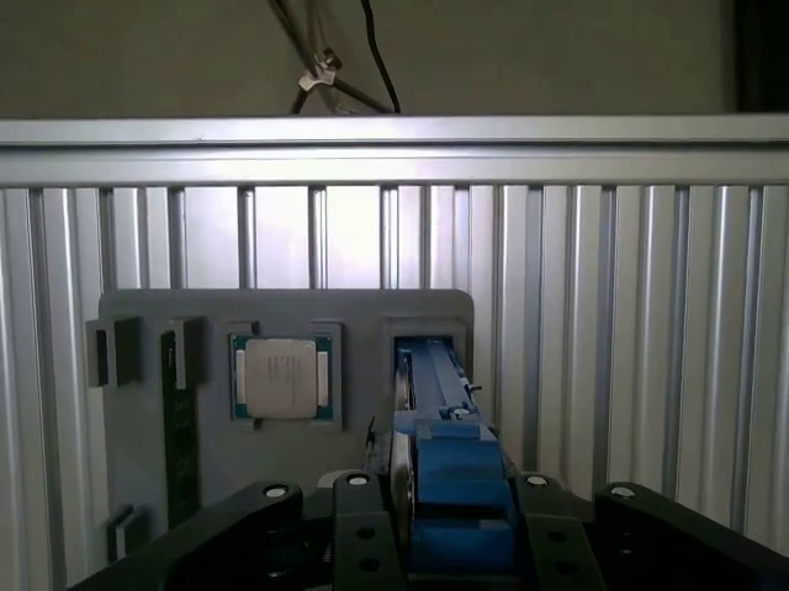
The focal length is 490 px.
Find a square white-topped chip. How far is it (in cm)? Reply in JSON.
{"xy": [280, 366], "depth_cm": 25.1}
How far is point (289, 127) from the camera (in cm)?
26.5
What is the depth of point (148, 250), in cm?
27.0
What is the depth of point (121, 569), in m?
0.081
